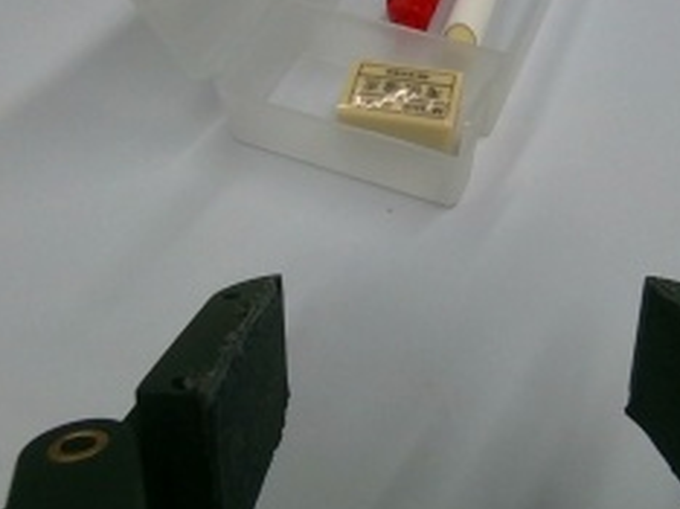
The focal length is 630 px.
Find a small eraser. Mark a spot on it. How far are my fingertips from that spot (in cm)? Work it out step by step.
Where the fingertips would meet: at (464, 315), depth: about 11.2 cm
Small eraser: at (399, 100), depth: about 17.1 cm
Forward = object depth - fingertip depth = 17.1 - 11.2 = 5.9 cm
Right of the fingertips: about -1.2 cm
Down from the fingertips: about -5.5 cm
Total distance = sqrt(forward^2 + right^2 + down^2) = sqrt(5.9^2 + (-1.2)^2 + (-5.5)^2) = 8.2 cm
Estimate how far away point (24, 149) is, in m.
0.181
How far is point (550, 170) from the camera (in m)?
0.175
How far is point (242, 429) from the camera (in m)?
0.077
